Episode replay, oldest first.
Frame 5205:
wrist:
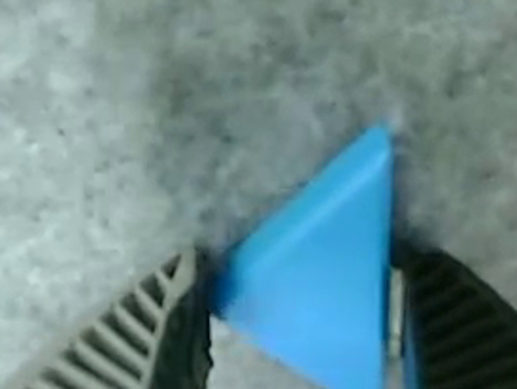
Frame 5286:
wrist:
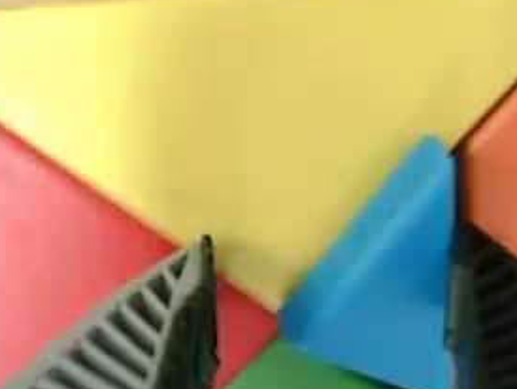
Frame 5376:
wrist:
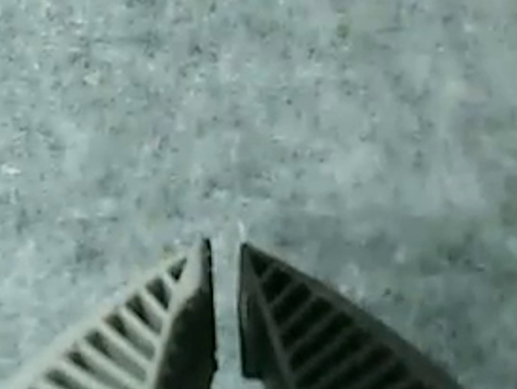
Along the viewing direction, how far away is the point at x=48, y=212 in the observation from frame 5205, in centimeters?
Approximately 11.3 centimetres.
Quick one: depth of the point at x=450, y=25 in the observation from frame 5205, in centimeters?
It's roughly 9.9 centimetres from the lens.
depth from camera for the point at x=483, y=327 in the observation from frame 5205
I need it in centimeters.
It's 10.2 centimetres away.
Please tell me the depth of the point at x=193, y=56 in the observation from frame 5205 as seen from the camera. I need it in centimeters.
10.1 centimetres or so.
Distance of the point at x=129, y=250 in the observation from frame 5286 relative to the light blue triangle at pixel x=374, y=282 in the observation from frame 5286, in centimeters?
I get 3.4 centimetres.
